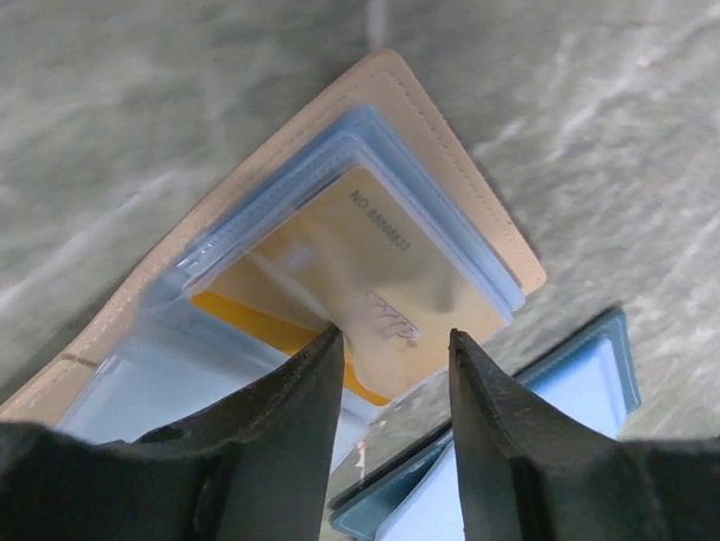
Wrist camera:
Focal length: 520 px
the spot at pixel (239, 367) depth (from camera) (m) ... 0.14
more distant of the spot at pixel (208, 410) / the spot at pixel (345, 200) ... spot at pixel (345, 200)
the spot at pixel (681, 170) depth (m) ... 0.18
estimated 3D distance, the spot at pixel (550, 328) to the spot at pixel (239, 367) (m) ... 0.13
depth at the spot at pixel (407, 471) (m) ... 0.22
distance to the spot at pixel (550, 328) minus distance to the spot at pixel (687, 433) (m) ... -0.17
